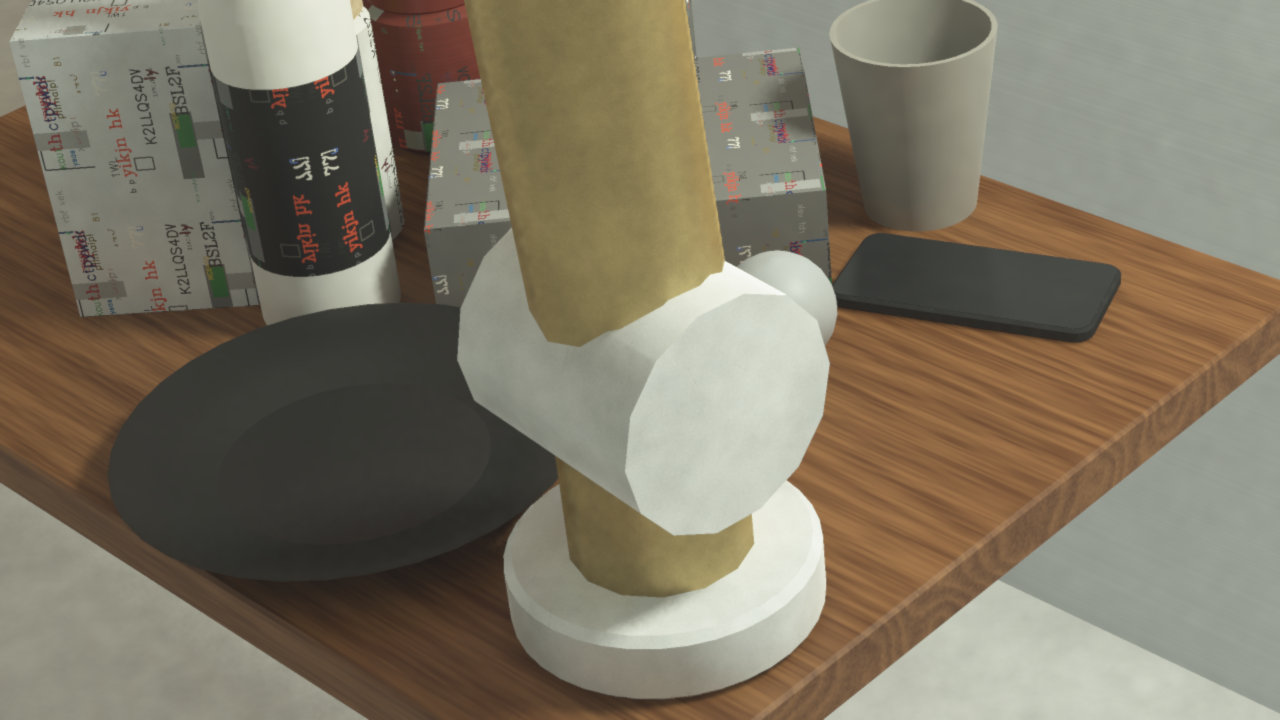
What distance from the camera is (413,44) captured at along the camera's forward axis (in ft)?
4.788

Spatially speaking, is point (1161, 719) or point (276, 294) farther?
point (1161, 719)

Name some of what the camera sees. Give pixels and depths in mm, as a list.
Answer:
- box (134, 155): 1330 mm
- plate (323, 450): 1248 mm

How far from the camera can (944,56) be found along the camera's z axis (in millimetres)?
1389

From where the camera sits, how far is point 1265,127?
66.17 inches

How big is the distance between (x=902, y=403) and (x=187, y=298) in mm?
405

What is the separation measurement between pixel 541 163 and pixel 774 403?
0.150 meters

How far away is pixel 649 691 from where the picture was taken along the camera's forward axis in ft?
3.497

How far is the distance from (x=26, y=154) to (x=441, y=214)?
367mm

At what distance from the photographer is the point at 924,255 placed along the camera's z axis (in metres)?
1.340

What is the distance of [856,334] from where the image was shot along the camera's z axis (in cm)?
129.7

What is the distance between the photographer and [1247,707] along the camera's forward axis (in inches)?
76.31

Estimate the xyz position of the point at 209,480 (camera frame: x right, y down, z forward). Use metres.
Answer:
(-0.211, 0.059, 1.234)

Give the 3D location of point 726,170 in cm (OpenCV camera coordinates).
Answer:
(4.6, -10.0, 133.3)

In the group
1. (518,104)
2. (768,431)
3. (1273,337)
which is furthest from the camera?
(1273,337)

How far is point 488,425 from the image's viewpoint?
4.107 feet

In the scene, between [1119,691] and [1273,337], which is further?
[1119,691]

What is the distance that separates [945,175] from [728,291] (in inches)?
15.21
